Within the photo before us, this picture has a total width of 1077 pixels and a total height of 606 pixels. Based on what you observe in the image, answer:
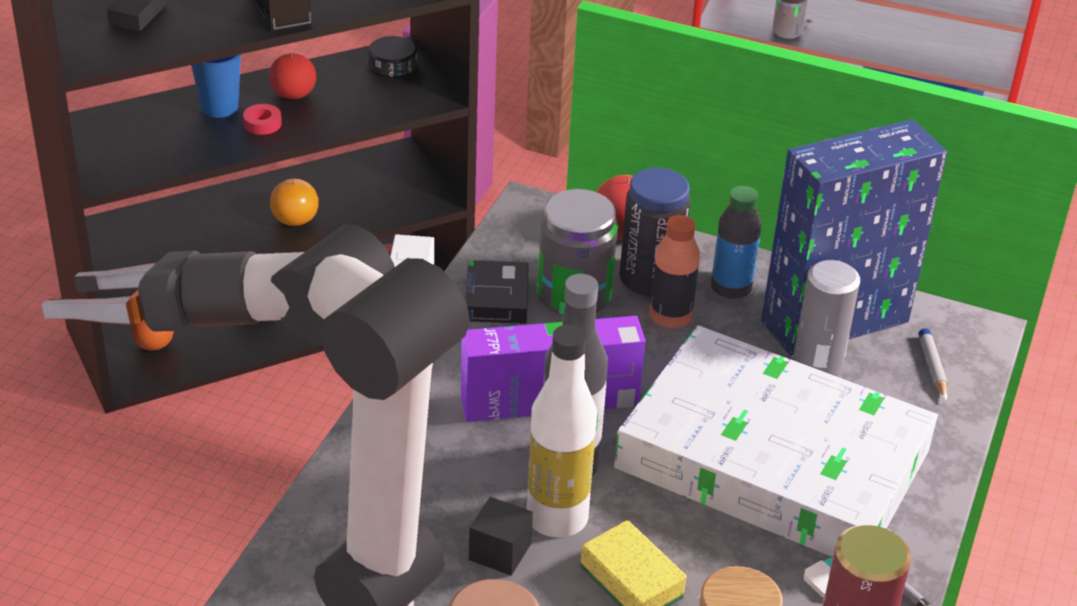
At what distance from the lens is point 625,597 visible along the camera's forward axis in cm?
164.3

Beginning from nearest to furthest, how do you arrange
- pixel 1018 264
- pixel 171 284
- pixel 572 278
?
pixel 171 284, pixel 572 278, pixel 1018 264

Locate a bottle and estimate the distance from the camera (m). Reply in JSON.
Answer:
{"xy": [675, 274], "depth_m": 1.921}

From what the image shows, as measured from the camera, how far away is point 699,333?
6.176ft

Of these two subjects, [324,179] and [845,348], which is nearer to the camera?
[845,348]

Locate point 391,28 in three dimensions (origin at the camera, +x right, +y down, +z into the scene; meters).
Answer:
(-0.332, -0.623, 4.064)

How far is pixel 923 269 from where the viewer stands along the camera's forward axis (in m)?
2.310

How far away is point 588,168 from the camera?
2419mm

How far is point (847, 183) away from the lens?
5.934 feet

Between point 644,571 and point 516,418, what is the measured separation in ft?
0.860

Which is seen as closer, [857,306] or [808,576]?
[808,576]

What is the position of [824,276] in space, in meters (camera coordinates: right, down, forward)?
(0.292, -0.027, 1.834)

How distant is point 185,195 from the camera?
10.381 ft

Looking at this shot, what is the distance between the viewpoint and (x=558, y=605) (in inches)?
65.29

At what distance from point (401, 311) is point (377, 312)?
0.060ft

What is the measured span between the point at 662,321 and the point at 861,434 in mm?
288

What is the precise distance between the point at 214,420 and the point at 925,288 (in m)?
1.307

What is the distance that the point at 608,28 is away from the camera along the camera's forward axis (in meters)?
2.274
